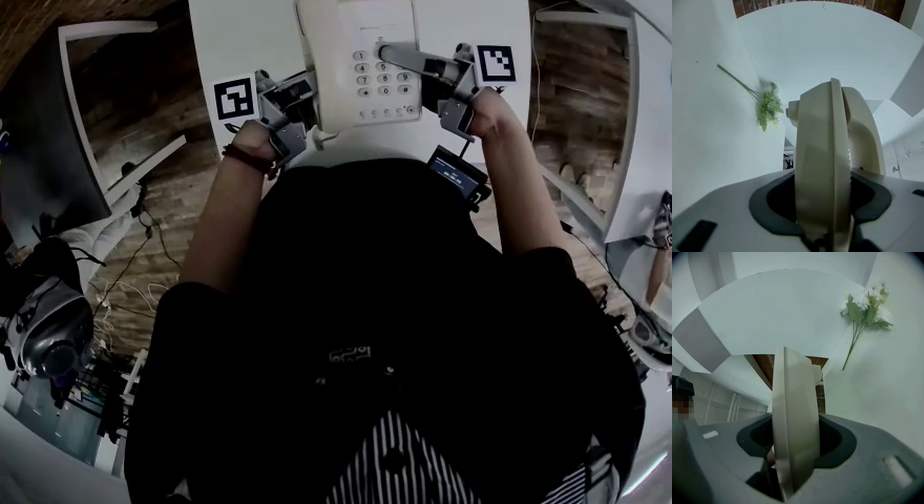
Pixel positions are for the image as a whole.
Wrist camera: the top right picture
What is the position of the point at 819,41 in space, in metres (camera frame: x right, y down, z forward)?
(0.050, -0.257, 0.207)

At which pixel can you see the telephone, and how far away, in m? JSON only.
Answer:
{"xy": [828, 170], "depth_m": 0.072}

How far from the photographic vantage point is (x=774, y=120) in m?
0.38

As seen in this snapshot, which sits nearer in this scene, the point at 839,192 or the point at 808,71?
the point at 839,192

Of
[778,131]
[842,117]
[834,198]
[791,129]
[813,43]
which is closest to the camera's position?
[834,198]

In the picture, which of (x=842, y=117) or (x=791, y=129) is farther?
(x=791, y=129)

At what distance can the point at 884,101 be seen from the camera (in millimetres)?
405

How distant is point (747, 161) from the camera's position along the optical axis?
0.25 metres

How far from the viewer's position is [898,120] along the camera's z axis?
0.57 meters

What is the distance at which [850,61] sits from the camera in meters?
0.24

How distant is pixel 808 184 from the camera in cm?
7.4

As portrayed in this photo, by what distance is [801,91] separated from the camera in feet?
1.26

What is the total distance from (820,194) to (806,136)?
5.6 cm

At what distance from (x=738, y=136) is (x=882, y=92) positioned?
0.63 meters

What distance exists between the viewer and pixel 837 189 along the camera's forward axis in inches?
2.48

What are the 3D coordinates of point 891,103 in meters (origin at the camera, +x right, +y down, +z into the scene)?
(0.642, -0.167, 0.402)

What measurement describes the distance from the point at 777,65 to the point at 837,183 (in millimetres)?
365

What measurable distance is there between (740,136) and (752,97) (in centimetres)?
14.0
